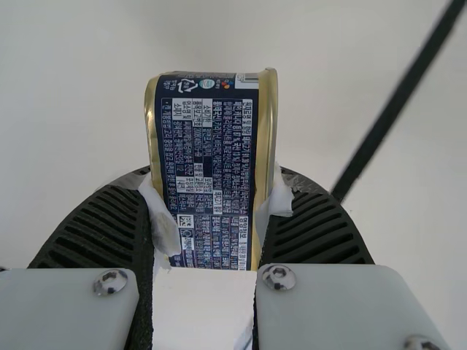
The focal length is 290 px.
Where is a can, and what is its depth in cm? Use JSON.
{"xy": [211, 122], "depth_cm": 9.7}
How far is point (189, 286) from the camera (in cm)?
31.2
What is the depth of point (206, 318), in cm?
31.8
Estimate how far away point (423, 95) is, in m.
0.299
